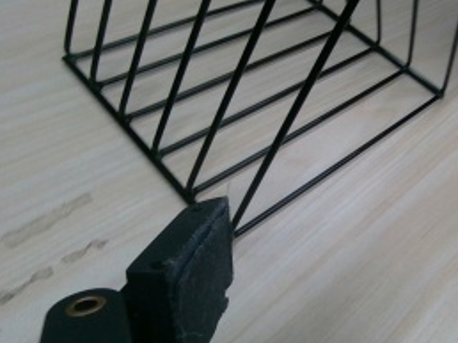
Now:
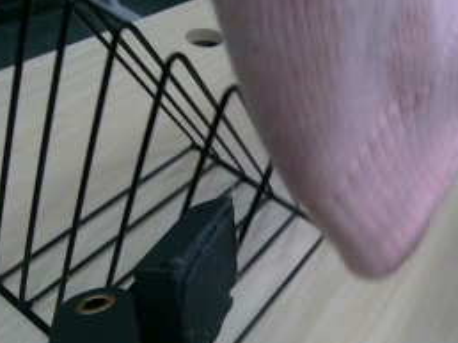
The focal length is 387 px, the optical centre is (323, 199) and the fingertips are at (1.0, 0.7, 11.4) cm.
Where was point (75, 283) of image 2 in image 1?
[141, 85]
